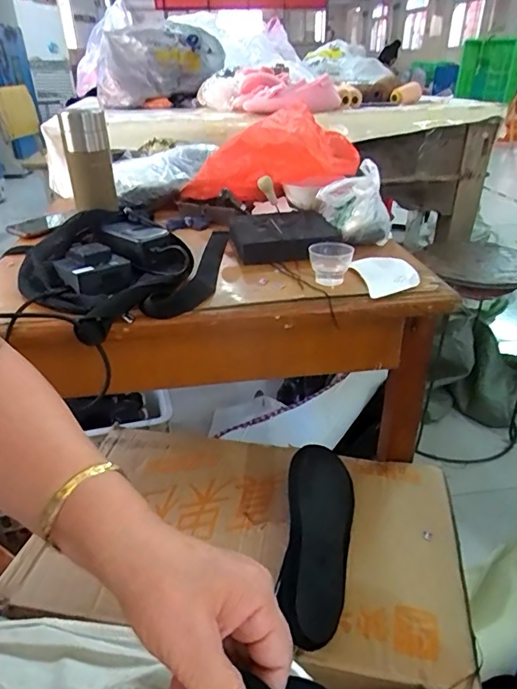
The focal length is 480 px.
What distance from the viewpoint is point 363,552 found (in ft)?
1.926

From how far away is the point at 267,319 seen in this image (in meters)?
0.577

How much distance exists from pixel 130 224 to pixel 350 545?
53.2 centimetres

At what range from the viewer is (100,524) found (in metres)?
0.264

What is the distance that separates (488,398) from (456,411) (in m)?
0.085

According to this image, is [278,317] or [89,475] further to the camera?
[278,317]

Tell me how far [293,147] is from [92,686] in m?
0.749

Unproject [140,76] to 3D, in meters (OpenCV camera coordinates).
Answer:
(-0.310, -0.703, 1.263)

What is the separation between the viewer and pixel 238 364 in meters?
0.614

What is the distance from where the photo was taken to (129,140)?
1045 millimetres

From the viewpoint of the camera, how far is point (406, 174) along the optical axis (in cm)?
114.8

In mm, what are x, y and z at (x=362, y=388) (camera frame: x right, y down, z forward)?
(247, 103, 1141)

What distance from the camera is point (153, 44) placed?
1.254 metres

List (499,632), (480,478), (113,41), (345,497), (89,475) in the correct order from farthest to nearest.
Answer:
(113,41)
(480,478)
(499,632)
(345,497)
(89,475)

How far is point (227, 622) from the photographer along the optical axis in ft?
0.819

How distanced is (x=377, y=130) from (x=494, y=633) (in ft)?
3.356

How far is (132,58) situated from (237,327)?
103.0cm

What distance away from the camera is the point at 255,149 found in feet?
2.733

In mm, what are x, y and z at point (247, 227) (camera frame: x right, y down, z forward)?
(-17, -180, 738)

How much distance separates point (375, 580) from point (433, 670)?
99 millimetres

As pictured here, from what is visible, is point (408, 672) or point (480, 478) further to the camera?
point (480, 478)

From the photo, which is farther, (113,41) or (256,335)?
(113,41)

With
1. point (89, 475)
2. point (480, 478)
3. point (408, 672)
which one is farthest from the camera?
point (480, 478)
